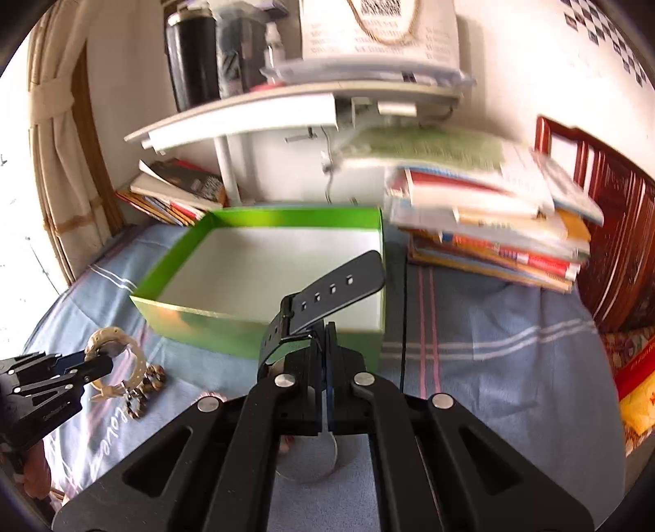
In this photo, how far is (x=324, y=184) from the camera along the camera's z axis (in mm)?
547

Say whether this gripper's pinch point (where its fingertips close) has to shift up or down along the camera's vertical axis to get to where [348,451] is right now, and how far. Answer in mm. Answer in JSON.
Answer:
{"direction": "down", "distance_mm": 118}

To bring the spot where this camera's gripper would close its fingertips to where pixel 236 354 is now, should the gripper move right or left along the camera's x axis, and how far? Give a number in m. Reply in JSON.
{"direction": "left", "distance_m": 0.095}

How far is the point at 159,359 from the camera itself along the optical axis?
0.245m

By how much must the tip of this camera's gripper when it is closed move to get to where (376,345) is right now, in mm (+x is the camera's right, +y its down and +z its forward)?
(41, 27, 62)

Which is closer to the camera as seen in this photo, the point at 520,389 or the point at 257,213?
the point at 520,389

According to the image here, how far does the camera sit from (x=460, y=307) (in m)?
0.270

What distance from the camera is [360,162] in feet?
0.820

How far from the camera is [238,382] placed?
22.6 centimetres

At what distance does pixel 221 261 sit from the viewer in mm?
388

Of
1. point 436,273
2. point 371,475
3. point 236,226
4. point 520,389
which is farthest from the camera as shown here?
point 236,226

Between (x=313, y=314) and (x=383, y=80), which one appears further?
(x=383, y=80)

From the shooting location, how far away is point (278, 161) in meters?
0.532

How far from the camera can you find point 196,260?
0.352 meters

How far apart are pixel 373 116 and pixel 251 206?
1.107ft

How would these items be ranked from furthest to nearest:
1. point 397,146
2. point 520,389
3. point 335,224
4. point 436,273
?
point 335,224 → point 436,273 → point 397,146 → point 520,389

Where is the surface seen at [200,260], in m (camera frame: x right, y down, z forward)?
(-0.192, -0.009, 0.360)

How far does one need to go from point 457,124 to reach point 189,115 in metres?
0.467

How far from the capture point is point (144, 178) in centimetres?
41.4

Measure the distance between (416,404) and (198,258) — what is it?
36.8 cm

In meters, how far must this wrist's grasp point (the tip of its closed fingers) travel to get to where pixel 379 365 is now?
0.132

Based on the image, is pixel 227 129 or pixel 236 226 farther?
pixel 236 226

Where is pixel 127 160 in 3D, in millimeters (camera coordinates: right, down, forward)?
(-529, -284, 481)

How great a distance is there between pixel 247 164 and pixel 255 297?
379 mm

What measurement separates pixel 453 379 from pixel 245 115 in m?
0.330

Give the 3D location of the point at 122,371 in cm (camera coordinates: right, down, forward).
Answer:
(-25.7, 13.5, 22.3)

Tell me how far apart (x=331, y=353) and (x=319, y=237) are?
0.288 metres
